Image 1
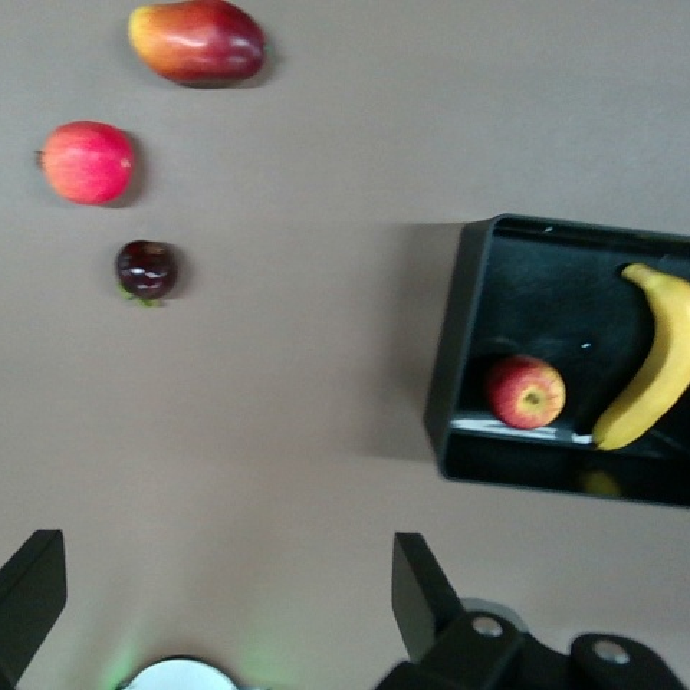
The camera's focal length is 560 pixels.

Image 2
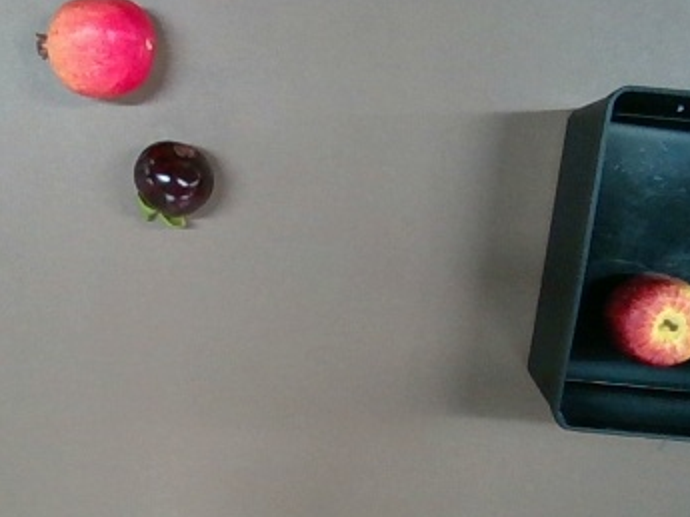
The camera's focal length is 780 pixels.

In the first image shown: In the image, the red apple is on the right.
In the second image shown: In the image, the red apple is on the right.
